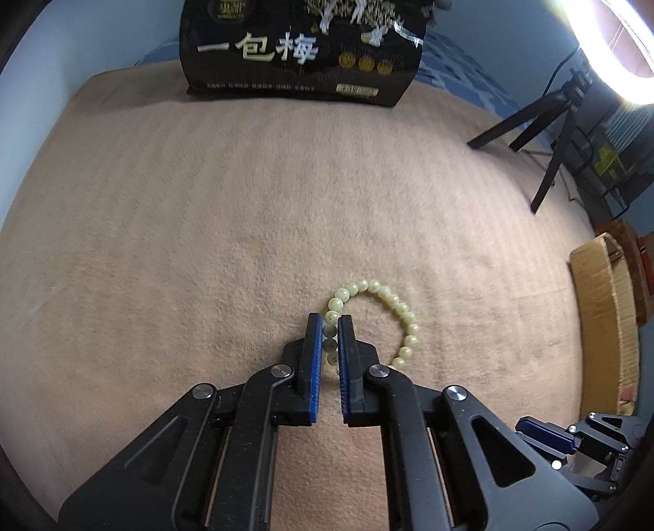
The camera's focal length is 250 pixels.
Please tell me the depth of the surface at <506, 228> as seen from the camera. That's 20.3 centimetres.
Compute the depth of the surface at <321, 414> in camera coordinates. 11.4 centimetres or so.
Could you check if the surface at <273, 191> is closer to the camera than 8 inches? Yep.
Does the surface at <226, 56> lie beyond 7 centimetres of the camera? Yep.
